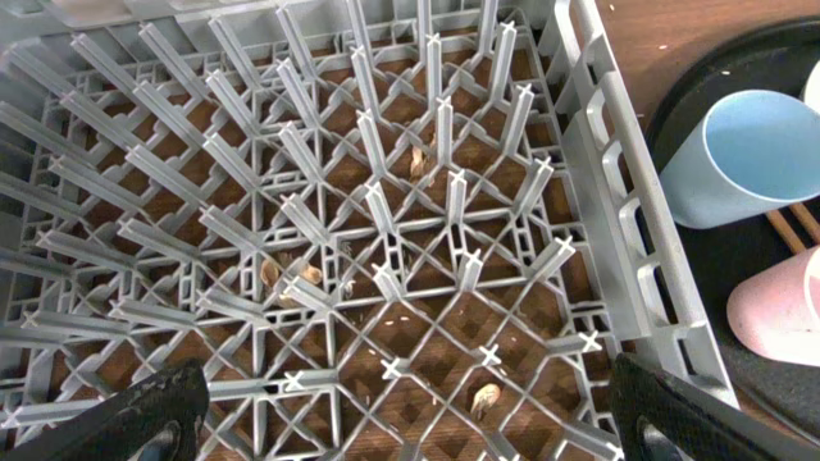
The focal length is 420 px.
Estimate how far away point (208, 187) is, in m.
0.353
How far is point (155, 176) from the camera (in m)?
0.308
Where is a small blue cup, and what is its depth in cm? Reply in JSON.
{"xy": [741, 170], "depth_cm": 29.9}
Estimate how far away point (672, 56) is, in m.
0.379
